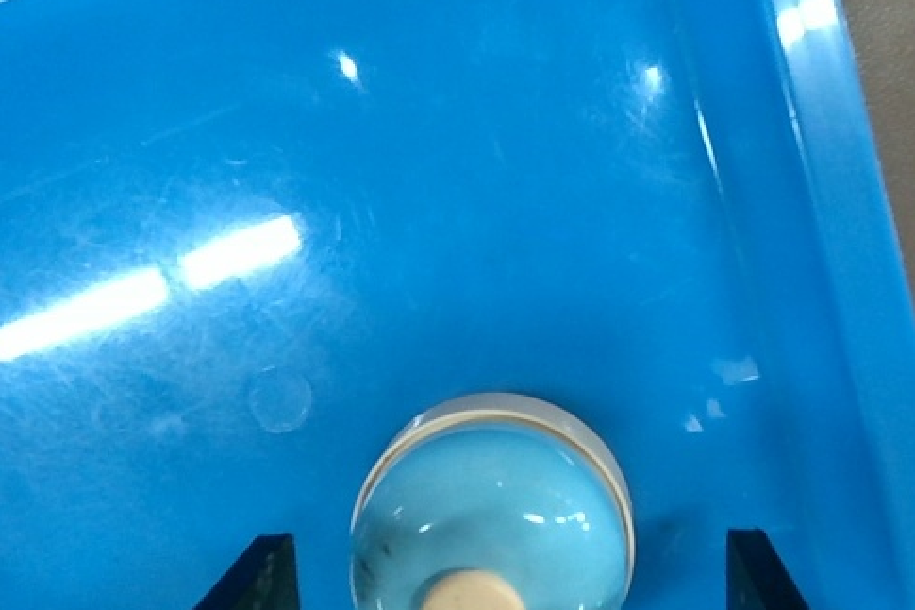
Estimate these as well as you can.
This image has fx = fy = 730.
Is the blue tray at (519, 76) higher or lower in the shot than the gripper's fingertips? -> higher
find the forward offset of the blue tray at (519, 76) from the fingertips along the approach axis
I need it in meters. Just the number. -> 0.012
